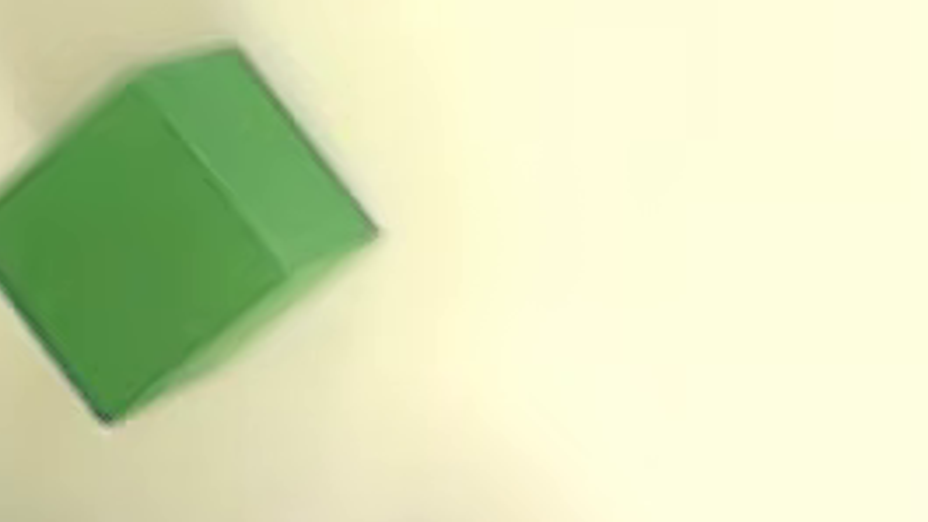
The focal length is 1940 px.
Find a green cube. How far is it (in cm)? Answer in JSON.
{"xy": [180, 211], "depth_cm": 14.9}
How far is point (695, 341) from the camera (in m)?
0.162
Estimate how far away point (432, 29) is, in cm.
16.4
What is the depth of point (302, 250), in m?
0.152
